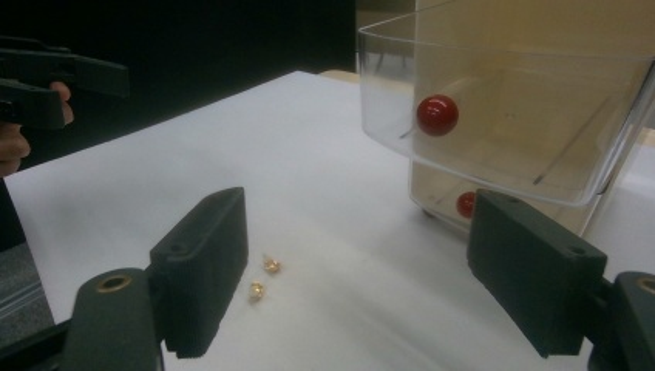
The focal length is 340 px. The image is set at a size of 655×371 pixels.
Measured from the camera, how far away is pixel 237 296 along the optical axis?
244 mm

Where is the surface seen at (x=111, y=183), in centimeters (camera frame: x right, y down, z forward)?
(-25.3, -0.2, 39.4)

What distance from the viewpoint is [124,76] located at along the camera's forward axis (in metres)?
0.28

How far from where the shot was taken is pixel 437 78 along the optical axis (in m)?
0.14

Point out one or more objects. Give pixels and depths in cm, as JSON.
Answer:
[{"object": "pulled-out drawer", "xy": [502, 116], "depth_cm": 13.1}]

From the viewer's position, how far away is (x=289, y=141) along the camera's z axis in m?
0.45

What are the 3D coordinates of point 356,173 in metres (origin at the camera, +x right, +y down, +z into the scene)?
(0.032, -0.012, 0.366)

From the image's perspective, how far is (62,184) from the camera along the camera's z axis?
0.40m

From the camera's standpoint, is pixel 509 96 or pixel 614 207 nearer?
pixel 509 96

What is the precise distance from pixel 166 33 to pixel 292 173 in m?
0.55

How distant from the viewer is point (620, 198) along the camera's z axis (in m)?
0.30

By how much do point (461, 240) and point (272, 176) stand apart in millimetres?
206

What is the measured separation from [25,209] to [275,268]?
30.7 centimetres

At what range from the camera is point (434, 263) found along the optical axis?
25.4 centimetres

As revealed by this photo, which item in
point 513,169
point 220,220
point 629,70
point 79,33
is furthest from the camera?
point 79,33

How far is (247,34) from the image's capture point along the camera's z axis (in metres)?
0.87

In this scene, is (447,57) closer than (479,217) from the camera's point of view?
No

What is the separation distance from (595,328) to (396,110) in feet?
0.41
